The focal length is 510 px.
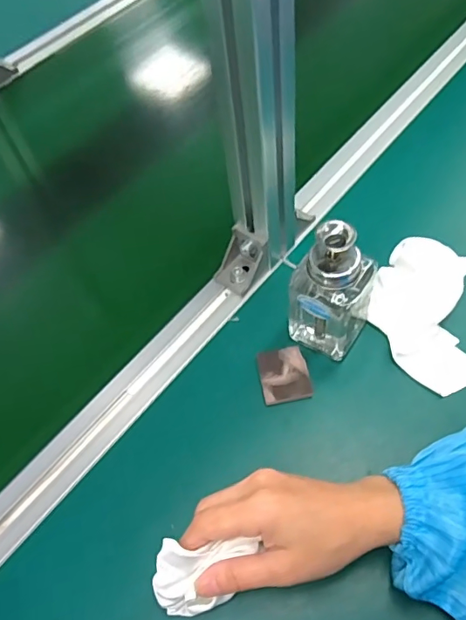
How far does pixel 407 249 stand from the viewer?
43.9 cm

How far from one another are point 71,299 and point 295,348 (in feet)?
1.908

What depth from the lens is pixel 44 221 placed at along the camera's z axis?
81.9 centimetres

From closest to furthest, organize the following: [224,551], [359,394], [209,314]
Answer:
1. [224,551]
2. [359,394]
3. [209,314]

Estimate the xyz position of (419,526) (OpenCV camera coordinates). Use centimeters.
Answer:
(11.2, 13.0, 28.2)

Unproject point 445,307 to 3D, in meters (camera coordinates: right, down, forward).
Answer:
(0.180, -0.001, 0.418)

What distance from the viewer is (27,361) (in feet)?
2.880

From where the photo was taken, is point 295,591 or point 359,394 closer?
point 295,591

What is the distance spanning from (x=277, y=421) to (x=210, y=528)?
0.395 feet

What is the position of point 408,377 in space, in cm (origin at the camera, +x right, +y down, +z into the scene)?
(14.5, 5.6, 40.1)

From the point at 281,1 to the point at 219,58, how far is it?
0.164 ft

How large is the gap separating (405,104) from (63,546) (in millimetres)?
567

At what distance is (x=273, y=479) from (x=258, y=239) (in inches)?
8.75

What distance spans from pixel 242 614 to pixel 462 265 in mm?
339

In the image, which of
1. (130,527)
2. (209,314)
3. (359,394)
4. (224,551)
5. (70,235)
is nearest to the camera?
(224,551)

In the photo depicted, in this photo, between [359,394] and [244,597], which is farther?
[359,394]

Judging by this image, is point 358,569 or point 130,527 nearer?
point 358,569

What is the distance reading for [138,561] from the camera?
343 millimetres

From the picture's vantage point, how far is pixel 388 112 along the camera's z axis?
59.7 centimetres

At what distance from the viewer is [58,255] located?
2.842 feet

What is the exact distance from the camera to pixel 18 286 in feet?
2.774

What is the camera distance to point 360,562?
324 mm

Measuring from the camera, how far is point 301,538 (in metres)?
0.280
